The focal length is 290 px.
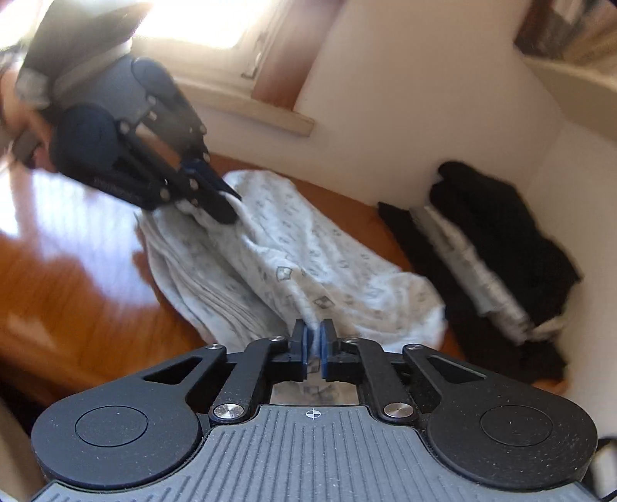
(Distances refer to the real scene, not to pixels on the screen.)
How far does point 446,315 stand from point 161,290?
31.5cm

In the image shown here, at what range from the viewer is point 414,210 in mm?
530

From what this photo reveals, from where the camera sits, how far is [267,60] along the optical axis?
1.236 ft

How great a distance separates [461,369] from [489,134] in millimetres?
566

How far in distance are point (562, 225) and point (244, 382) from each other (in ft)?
1.992

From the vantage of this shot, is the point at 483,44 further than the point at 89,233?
Yes

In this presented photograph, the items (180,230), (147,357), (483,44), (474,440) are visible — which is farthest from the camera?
(483,44)

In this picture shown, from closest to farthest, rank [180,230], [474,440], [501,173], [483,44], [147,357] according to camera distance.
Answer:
[474,440], [147,357], [180,230], [483,44], [501,173]

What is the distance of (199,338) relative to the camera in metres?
0.169

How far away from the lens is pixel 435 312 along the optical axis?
28.1 centimetres

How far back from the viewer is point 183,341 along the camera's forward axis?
0.174m

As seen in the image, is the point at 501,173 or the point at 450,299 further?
the point at 501,173

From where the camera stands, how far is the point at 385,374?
7.1 cm

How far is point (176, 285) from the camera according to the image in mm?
179

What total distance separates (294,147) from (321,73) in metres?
0.138

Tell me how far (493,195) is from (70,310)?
1.827ft

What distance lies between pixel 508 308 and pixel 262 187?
351mm

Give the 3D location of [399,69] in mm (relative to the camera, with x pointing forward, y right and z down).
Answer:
(394, 139, -322)

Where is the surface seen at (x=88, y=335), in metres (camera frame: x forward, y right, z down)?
(0.146, -0.154, 0.050)

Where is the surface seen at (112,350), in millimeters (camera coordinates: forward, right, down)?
(149, -135, 58)

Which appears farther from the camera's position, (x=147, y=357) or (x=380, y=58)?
(x=380, y=58)

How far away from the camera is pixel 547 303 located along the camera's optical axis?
312 mm

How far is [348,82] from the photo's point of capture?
40.8cm
